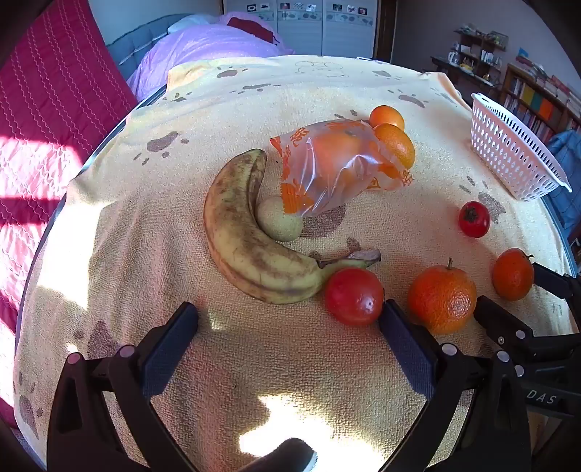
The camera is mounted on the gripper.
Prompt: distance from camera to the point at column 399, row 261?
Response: 12.8 cm

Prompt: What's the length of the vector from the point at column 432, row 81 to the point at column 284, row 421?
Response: 63.4 cm

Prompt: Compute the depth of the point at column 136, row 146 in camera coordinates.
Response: 21.1 cm

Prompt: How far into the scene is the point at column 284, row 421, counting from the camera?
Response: 7.9 cm

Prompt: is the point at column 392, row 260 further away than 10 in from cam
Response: No

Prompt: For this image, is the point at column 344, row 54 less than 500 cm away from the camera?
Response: Yes

